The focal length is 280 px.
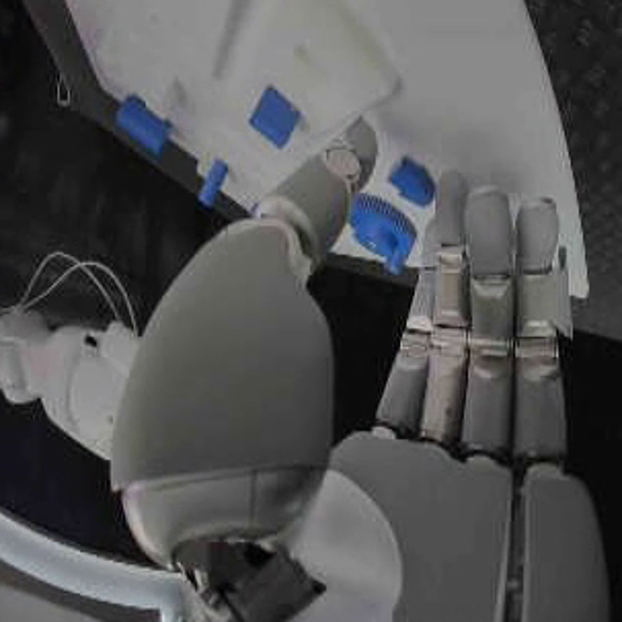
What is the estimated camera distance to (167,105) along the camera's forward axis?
0.19 meters

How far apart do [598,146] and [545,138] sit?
2.2cm

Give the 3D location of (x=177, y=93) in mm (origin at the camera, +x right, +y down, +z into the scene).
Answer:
(-119, -140, 193)

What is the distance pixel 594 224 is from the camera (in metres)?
0.08

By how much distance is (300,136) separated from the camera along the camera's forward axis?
5.95 inches

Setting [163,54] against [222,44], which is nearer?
[222,44]

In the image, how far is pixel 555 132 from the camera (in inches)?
2.55

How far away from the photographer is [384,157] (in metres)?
0.14

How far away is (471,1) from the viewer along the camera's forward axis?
0.162 feet

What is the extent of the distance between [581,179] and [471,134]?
0.172 ft

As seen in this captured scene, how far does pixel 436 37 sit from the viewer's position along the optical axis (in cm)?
6.6

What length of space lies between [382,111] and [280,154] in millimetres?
109

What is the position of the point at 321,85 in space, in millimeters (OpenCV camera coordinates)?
(2, -78, 104)

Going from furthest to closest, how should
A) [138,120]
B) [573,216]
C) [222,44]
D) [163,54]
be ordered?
[138,120] > [163,54] > [222,44] > [573,216]

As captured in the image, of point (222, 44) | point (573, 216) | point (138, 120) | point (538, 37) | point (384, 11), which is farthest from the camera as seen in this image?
point (138, 120)

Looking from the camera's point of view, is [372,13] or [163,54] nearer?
[372,13]

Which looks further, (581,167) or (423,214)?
(423,214)

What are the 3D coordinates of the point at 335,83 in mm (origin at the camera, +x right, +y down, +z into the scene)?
(8, -75, 99)

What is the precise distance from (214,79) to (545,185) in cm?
19.4

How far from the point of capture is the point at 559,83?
5.2 centimetres

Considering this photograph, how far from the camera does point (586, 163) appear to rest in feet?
0.21

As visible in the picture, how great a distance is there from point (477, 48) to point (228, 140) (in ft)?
0.68
